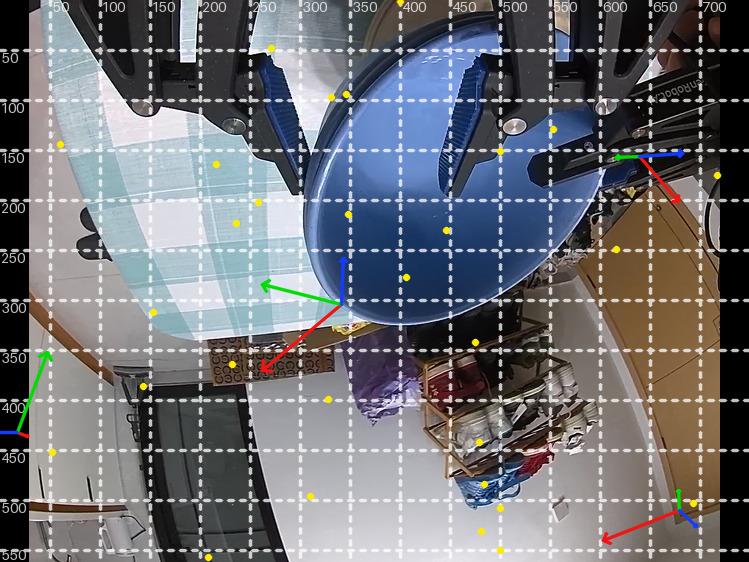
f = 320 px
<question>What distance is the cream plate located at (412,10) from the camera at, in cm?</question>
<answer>Looks like 17.0 cm.</answer>
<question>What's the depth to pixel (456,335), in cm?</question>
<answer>Maybe 134.8 cm.</answer>
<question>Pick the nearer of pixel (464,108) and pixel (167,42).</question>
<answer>Pixel (167,42).</answer>
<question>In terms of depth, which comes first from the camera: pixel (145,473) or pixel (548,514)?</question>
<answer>Pixel (548,514) sits closer.</answer>
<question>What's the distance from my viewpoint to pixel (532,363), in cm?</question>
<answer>It's roughly 127.8 cm from the lens.</answer>
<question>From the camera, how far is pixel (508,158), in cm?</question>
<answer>Somewhere near 18.8 cm.</answer>
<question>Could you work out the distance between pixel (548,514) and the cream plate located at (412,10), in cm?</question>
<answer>Straight line: 175.9 cm.</answer>
